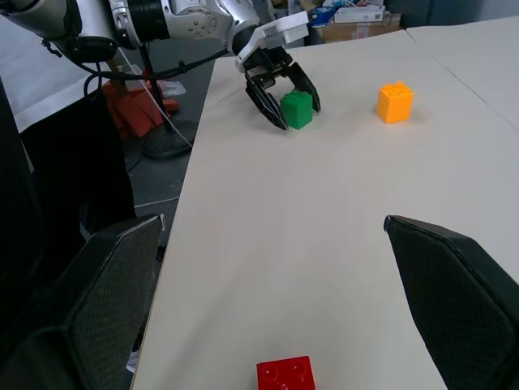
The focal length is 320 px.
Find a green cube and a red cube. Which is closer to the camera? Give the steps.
Green cube: at (296, 109), depth ~ 40.7 cm
Red cube: at (286, 375), depth ~ 18.1 cm
Comparison: 18.1 < 40.7
Closer: red cube
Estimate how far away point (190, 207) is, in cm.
34.2
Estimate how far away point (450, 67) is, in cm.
50.3
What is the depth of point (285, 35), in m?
0.369
